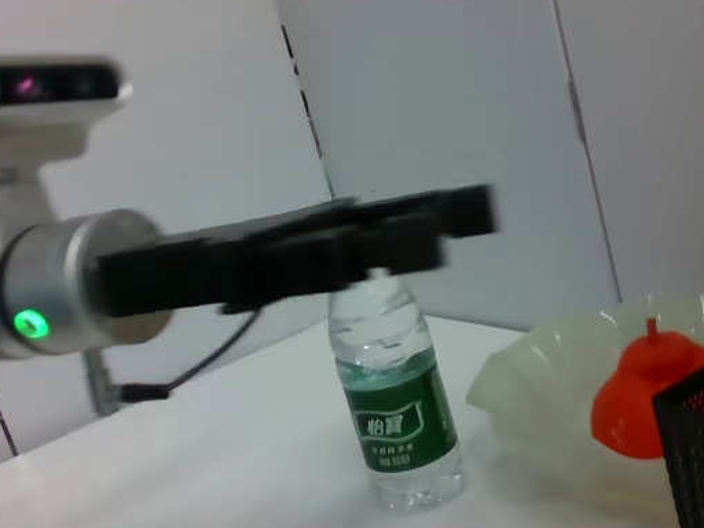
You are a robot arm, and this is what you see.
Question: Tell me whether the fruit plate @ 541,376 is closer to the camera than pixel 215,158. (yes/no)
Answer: Yes.

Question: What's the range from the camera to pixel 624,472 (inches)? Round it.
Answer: 16 in.

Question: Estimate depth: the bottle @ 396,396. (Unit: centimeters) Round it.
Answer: 48 cm.

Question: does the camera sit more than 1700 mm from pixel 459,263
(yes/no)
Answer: No.

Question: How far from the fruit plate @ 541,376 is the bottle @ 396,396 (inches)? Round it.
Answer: 5 in.

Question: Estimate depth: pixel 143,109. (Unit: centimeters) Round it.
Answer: 87 cm.

